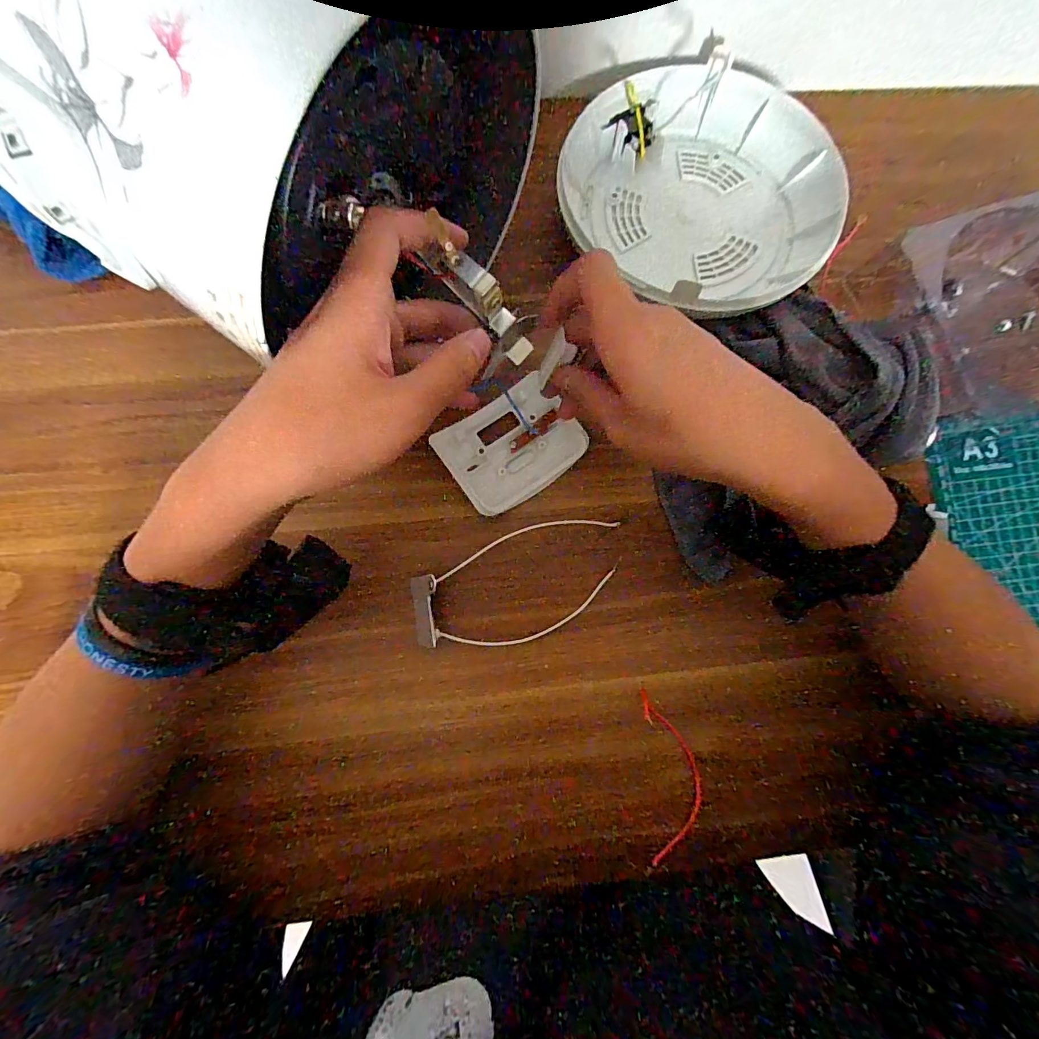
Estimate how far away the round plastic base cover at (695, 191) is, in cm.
33.3
